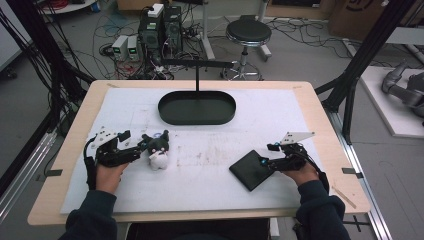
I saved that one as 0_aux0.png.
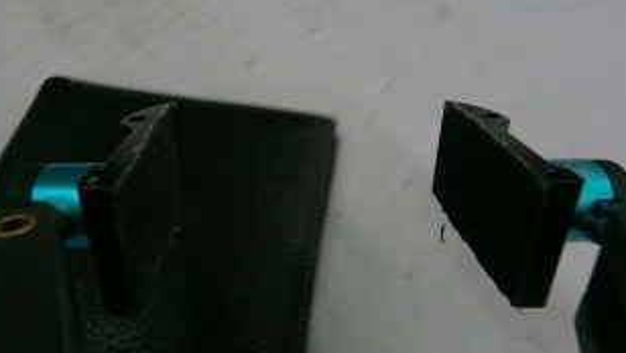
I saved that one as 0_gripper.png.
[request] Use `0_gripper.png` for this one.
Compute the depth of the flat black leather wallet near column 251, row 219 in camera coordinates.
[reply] roughly 0.145 meters
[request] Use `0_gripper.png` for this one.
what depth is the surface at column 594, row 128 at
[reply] roughly 0.170 meters
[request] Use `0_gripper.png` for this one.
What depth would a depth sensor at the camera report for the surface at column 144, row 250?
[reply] roughly 0.083 meters
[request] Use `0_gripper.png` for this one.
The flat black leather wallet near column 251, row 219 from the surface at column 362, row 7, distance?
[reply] roughly 0.113 meters
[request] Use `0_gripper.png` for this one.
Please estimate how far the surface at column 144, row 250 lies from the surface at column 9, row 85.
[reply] roughly 0.138 meters
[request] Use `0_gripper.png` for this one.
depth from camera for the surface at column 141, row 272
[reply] roughly 0.081 meters
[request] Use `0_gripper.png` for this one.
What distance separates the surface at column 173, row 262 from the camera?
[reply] roughly 0.137 meters
